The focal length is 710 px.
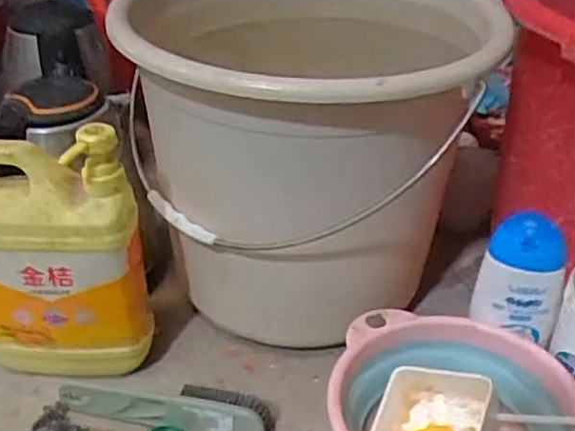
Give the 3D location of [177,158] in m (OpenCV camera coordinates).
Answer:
(-0.092, -0.047, 0.597)

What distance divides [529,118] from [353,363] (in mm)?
265

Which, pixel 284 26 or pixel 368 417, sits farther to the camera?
pixel 284 26

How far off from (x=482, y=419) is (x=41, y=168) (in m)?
0.396

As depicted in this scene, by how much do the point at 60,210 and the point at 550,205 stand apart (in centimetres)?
41.8

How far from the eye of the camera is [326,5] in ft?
2.504

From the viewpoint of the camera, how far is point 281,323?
65.0 cm

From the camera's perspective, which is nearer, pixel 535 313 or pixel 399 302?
pixel 535 313

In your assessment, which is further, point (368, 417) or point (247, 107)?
point (368, 417)

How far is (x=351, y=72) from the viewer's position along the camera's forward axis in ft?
2.734

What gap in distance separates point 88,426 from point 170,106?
28.3 centimetres

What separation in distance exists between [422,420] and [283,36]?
0.451 m

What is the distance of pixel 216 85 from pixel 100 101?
0.235m

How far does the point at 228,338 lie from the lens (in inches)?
27.15

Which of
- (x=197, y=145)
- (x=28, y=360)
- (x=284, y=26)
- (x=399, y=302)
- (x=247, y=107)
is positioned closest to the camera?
(x=247, y=107)

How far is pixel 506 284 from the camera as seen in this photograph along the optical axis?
0.581 meters

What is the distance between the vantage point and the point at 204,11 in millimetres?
795

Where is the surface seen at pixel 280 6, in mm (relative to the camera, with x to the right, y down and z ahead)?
(-8, -225, 781)

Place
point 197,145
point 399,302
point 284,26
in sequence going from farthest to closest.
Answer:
1. point 284,26
2. point 399,302
3. point 197,145

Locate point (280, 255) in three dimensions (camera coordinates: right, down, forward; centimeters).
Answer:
(-0.6, 3.4, 59.0)

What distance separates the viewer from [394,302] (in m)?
0.704

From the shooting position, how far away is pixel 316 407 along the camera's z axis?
62.6 centimetres

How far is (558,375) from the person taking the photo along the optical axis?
0.565 metres
